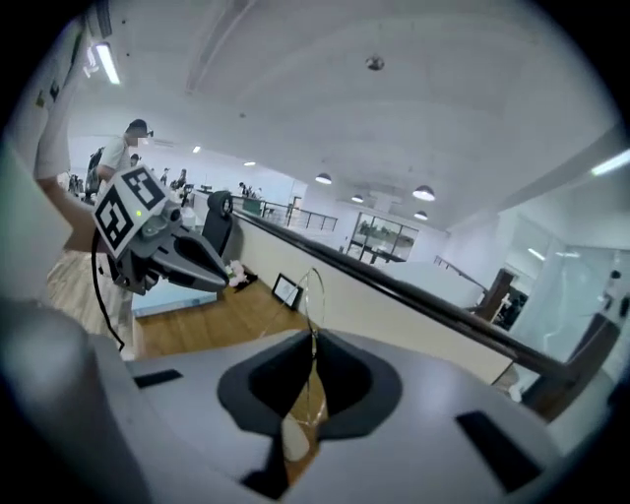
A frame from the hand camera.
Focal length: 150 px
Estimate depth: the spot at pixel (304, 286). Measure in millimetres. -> Its depth is about 625 millimetres.
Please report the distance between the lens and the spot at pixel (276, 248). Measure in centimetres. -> I'd estimate 73 centimetres.
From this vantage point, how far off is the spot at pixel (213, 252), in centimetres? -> I'd estimate 21 centimetres.
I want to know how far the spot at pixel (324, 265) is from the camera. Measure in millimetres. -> Somewhere near 564 millimetres.
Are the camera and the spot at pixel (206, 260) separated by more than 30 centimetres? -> No
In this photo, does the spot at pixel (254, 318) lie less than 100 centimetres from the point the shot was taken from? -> Yes
